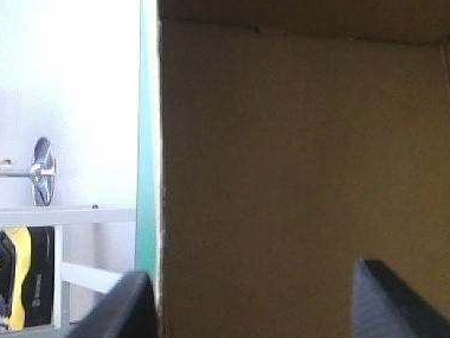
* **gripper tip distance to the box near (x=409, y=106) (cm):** 14.4
